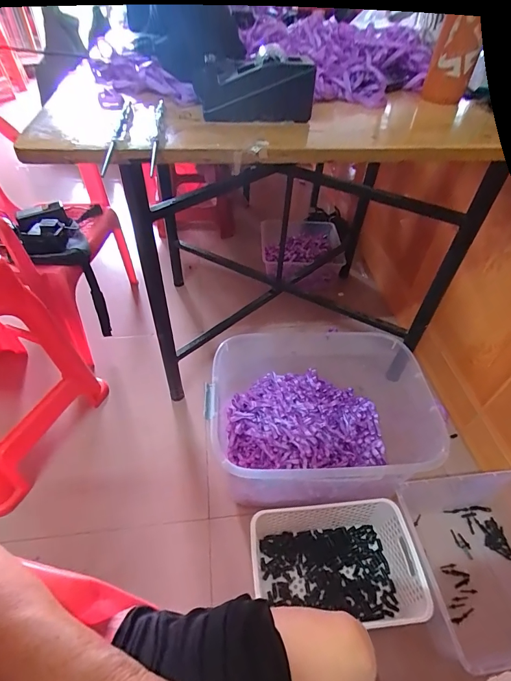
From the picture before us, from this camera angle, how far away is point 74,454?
94.3cm

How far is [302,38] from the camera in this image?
689 mm

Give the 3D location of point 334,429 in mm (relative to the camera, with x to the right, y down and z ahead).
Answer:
(197, 219, 907)

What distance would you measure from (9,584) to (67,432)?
760 millimetres

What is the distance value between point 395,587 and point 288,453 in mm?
335

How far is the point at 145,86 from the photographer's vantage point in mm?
560

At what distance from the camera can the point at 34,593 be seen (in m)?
0.278

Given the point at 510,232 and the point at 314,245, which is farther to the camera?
the point at 314,245

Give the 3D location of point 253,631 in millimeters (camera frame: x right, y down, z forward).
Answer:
(-2, 281, 353)

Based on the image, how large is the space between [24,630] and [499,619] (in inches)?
33.37

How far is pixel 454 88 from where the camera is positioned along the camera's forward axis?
0.620 metres

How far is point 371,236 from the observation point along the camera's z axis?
4.543 feet

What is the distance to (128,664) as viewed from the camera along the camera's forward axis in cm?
25.0

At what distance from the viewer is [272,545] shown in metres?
0.789

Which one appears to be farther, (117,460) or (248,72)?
(117,460)

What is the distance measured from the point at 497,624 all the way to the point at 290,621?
2.001 ft

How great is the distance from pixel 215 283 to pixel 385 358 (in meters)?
0.720

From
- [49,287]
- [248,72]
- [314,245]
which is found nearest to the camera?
[248,72]

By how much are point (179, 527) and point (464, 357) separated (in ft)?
2.707

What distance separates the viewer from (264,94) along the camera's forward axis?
18.98 inches

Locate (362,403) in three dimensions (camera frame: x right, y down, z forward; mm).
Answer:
(294, 173, 1010)

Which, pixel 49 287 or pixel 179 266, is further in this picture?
pixel 179 266

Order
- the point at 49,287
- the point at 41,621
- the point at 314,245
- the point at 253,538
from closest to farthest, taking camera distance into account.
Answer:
the point at 41,621
the point at 253,538
the point at 49,287
the point at 314,245
